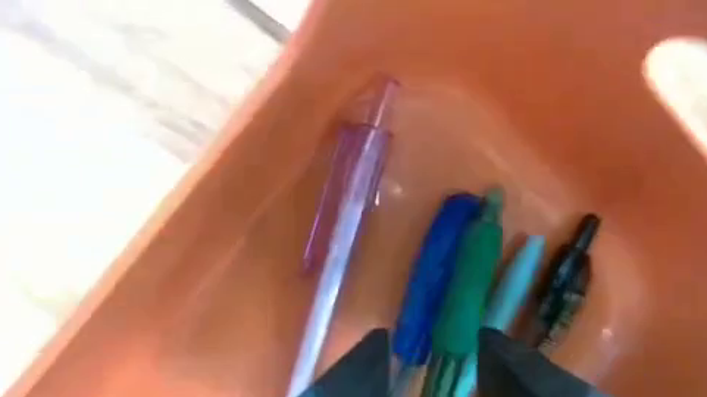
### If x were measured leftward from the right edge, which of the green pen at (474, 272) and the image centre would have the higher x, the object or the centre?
The centre.

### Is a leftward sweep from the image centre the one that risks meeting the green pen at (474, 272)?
No.

